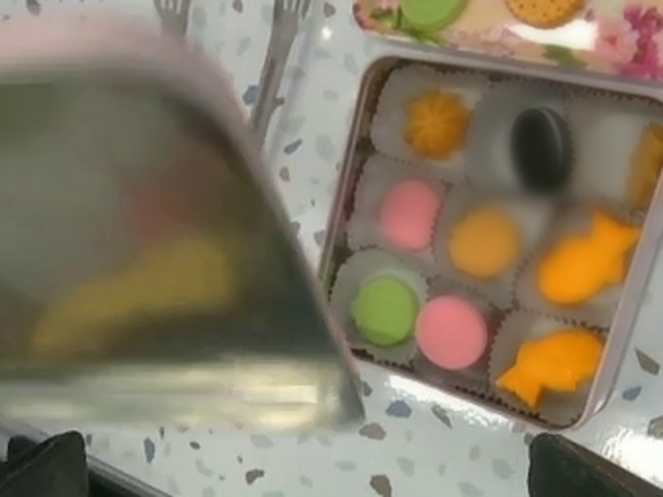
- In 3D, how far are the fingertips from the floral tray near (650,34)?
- approximately 37.6 cm
